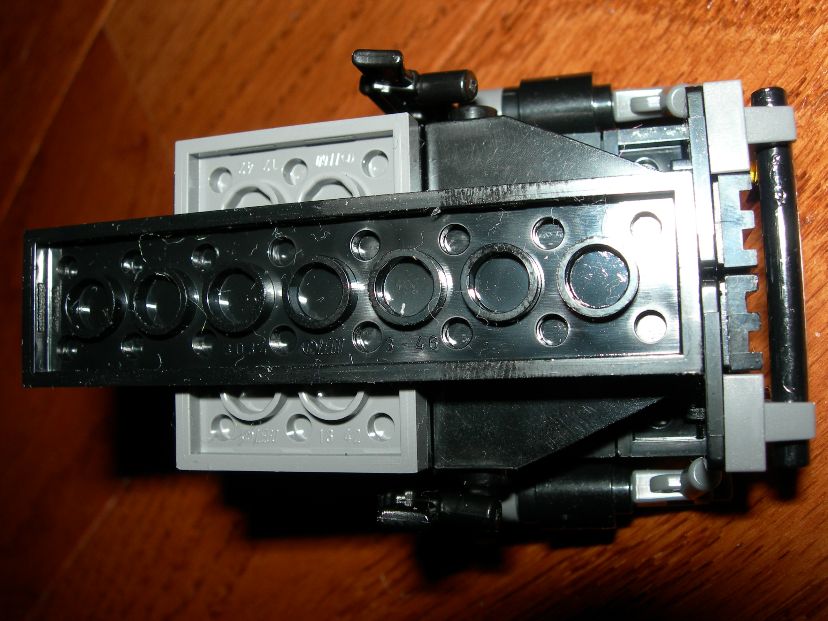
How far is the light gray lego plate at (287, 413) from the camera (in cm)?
8.5
